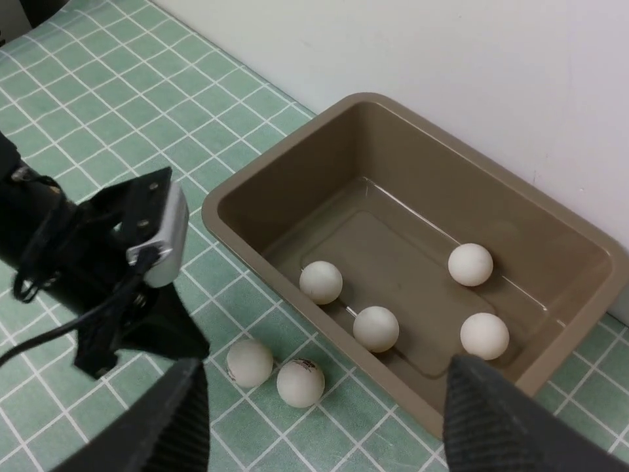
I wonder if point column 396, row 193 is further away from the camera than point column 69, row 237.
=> Yes.
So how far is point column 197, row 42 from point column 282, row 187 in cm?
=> About 33.1 cm.
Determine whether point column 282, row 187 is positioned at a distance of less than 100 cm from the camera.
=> Yes.
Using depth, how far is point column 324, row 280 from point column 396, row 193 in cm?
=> About 14.9 cm.
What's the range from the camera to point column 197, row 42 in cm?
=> About 79.1 cm.
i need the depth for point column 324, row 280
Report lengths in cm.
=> About 53.3 cm.
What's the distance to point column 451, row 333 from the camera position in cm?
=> About 53.9 cm.
